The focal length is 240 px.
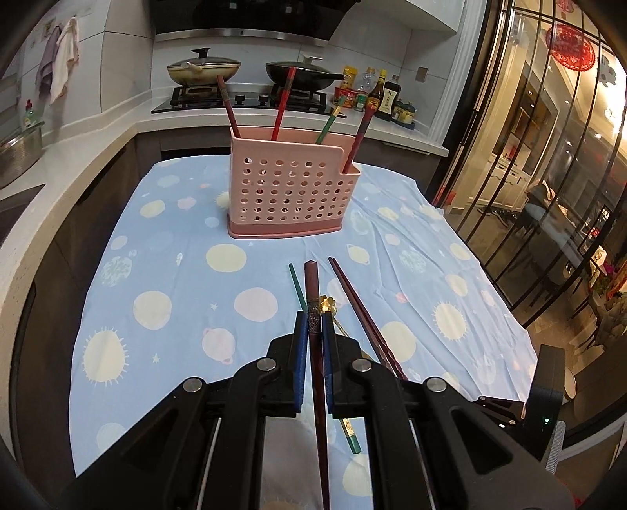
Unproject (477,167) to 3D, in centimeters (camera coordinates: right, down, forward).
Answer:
(166.5, -89.3, 193.8)

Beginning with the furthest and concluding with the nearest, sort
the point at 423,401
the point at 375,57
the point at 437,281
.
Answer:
1. the point at 375,57
2. the point at 437,281
3. the point at 423,401

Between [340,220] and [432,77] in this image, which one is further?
[432,77]

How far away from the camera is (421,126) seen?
1.09 metres

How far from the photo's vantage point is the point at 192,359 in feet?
0.65

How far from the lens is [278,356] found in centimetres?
8.6

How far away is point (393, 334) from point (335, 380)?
0.22 metres

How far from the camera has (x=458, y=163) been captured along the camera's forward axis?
38.37 inches

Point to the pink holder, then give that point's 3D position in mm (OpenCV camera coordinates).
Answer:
(290, 188), at (-30, -85, 303)

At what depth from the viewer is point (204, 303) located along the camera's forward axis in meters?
0.24

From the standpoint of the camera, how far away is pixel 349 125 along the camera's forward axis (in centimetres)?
78.3

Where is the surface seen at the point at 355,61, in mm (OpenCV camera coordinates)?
(237, -1117, 1051)

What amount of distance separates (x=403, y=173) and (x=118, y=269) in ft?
3.65

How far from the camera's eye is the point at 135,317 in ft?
0.68

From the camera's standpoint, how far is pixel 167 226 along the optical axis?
316 millimetres

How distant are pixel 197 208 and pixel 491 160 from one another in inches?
124.38

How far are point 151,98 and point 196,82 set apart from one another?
42.5 cm

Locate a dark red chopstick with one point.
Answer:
(314,290)

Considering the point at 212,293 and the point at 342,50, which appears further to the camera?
the point at 342,50
